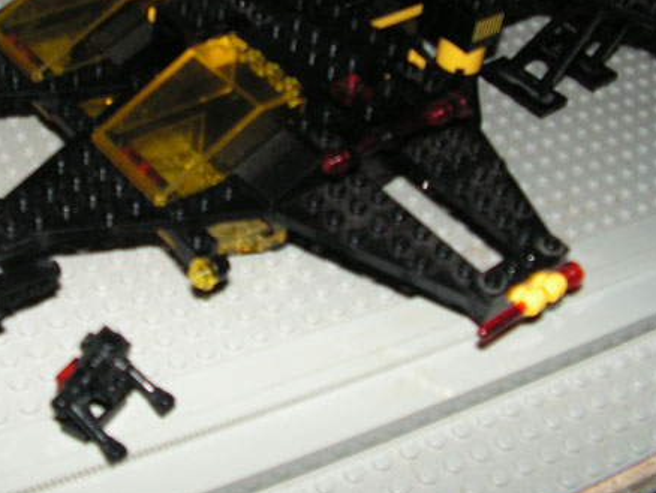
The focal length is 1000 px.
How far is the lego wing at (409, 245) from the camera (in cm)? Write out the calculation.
Endpoints: (363, 165), (481, 323)
True size ≈ 5.4 cm
Size in the image = √((481 − 363)² + (323 − 165)²) = 197 px
Depth = focal length × true size ÷ size in the image = 1000 × 5.4 ÷ 197 = 27.4 cm
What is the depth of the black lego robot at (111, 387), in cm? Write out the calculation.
Endpoints: (85, 337), (165, 416)
True size ≈ 2.7 cm
Size in the image = √((165 − 85)² + (416 − 337)²) = 112 px
Depth = focal length × true size ÷ size in the image = 1000 × 2.7 ÷ 112 = 24.1 cm
